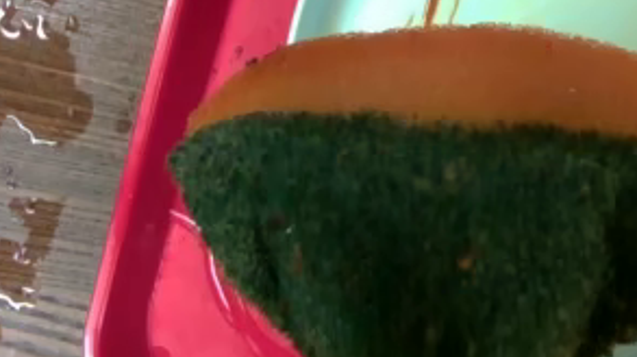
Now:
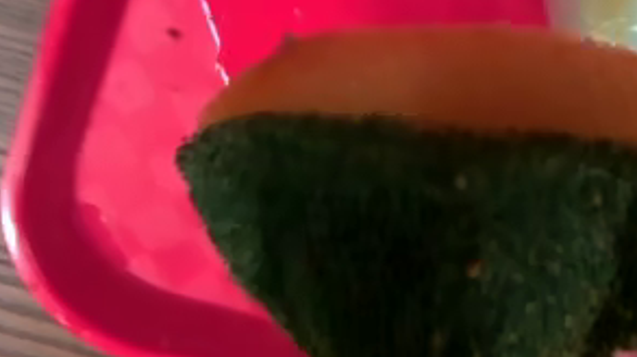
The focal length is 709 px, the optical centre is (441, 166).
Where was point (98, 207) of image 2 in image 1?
[168, 350]
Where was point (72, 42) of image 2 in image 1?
[133, 208]
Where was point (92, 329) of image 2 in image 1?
out of view
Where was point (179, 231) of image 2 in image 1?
out of view
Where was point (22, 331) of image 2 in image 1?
out of view
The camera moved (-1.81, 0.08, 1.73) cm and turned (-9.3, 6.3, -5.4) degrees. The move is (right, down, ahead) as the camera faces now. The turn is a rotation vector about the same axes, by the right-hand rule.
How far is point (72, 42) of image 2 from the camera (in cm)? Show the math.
In image 1: (133, 208)
Lens distortion: small
Corrected for the turn = (133, 208) rotated by (9.3, -6.3, 5.4) degrees = (35, 57)
Parallax in x = 35 − 72 = -37 px
Pixels from centre = 35 − 441 = -406 px
Depth = (focal length × move right − pixels from centre × move ahead) / parallax = (709 × (-1.81) − (-406) × 1.73) / (-37) = (-1283.29 − (-702.38)) / (-37) = -580.91 / (-37) = 15.7 cm
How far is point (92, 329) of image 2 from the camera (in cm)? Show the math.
In image 1: out of view, so can't triangulate
Depth by eye ≈ 18.6 cm
